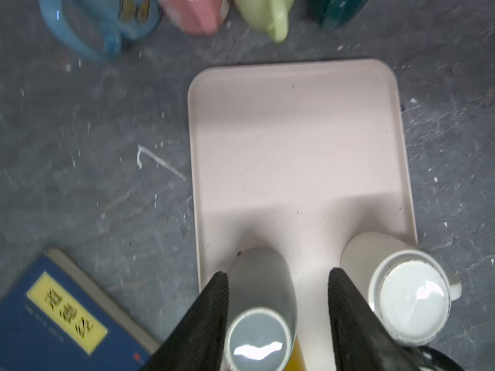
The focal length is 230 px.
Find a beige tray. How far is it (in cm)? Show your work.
Position in the image: (300, 171)
Edge pixels: (195, 224), (412, 210)
Size in pixels = sqrt((412 - 195)^2 + (224 - 210)^2) = 217 px
Physical size ≈ 27.7 cm
Depth = focal length * physical size / size in pixels = 230 * 27.7 / 217 = 29.4 cm
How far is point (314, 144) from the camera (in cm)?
30.0
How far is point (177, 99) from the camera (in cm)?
29.3
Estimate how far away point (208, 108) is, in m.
0.292
